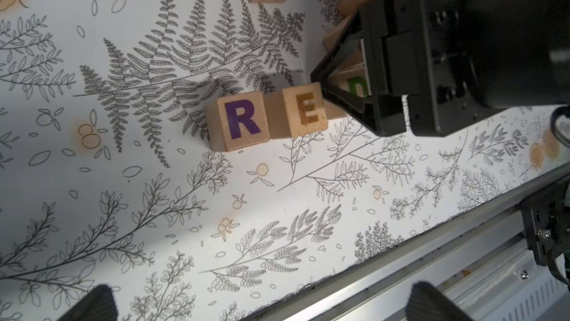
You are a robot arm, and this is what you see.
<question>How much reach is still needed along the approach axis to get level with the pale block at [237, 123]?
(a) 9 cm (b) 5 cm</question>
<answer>a</answer>
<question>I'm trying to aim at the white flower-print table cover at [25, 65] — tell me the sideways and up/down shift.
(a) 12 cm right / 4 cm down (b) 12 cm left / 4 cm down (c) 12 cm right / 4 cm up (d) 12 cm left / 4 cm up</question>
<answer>d</answer>
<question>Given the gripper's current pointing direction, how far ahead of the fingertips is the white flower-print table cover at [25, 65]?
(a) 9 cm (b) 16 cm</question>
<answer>a</answer>
